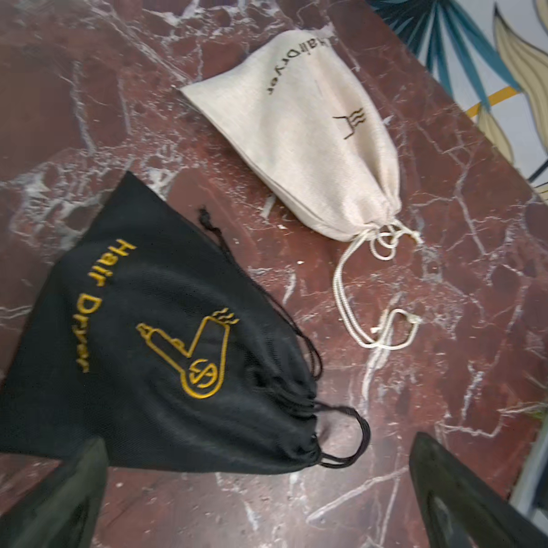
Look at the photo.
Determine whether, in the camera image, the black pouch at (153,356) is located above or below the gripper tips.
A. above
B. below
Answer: A
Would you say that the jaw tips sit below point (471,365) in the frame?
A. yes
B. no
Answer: A
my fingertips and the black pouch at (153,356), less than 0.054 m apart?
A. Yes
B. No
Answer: B
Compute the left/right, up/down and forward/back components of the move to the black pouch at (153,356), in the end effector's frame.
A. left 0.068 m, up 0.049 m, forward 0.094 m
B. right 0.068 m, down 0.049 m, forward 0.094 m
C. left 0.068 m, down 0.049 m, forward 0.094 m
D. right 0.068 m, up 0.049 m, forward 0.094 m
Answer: C
